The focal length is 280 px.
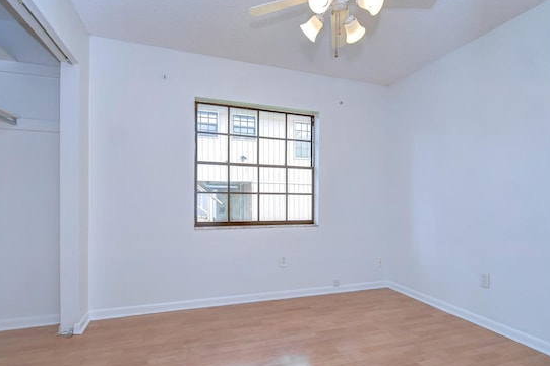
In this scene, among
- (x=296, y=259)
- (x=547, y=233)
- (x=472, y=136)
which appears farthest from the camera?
(x=296, y=259)

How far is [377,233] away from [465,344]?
5.58 ft

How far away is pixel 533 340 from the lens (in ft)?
7.21

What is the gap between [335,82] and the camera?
3.71m

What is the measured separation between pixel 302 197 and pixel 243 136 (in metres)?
1.08

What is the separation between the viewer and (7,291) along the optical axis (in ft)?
8.46

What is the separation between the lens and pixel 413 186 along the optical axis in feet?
11.4

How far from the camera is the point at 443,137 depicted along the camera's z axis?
3114 mm

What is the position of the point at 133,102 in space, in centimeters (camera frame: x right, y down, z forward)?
(-145, -83, 296)

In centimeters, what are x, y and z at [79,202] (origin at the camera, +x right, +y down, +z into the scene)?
(-171, 18, 252)

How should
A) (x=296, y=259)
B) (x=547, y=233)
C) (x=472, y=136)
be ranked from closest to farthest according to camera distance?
(x=547, y=233)
(x=472, y=136)
(x=296, y=259)

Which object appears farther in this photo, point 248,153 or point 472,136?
point 248,153

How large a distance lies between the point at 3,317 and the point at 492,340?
4295 mm

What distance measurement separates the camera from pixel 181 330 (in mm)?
2527

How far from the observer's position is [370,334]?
95.2 inches

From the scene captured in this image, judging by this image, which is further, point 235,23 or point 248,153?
point 248,153

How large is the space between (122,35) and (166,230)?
1.99 metres

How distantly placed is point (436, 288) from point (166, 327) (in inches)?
113

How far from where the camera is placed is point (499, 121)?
2541 mm

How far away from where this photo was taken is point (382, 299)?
3300 millimetres

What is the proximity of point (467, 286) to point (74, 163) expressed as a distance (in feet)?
12.8

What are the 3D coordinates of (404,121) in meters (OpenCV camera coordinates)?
(1.71, -0.81, 3.68)

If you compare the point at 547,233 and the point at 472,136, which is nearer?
the point at 547,233
